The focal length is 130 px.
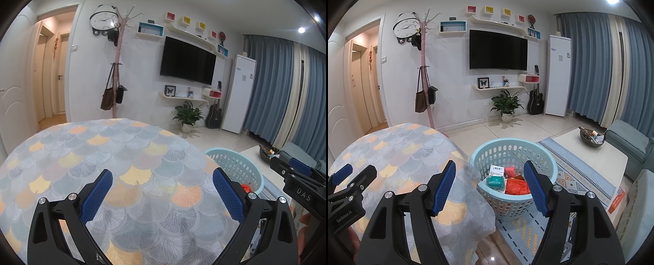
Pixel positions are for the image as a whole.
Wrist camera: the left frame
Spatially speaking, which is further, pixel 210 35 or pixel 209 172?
pixel 210 35

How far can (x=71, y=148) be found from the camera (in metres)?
0.235

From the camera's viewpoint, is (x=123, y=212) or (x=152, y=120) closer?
(x=123, y=212)

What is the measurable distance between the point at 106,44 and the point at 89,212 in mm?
1773

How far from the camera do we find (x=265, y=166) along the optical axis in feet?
2.680

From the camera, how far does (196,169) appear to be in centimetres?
24.2

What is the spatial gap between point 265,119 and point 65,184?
3.075 metres

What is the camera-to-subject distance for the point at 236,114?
230.9 cm

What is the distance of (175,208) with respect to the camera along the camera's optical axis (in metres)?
0.163

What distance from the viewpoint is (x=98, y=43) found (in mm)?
1114

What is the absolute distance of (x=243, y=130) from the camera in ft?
8.383

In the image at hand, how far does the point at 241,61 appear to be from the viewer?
185.1 centimetres

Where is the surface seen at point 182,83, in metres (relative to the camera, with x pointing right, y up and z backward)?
(0.313, 0.852, -1.935)

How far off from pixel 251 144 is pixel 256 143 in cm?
21.5

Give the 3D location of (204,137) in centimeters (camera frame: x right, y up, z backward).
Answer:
(72.8, -4.4, -213.9)

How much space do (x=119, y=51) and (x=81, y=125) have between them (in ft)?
4.064

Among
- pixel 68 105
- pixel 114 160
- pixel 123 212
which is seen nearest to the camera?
pixel 123 212
